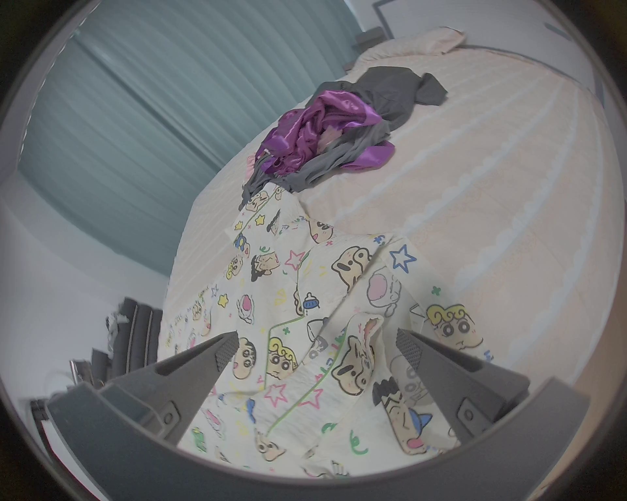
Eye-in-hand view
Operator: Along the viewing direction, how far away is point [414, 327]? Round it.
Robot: Its depth is about 11 centimetres.
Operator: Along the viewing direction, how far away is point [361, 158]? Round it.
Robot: Its depth is about 22 centimetres.
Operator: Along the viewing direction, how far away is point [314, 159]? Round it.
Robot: Its depth is about 26 centimetres.
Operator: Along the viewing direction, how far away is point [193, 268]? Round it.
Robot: Its depth is about 46 centimetres.
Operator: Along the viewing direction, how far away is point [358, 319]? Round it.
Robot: Its depth is about 14 centimetres.
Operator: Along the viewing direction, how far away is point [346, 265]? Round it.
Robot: Its depth is about 16 centimetres.
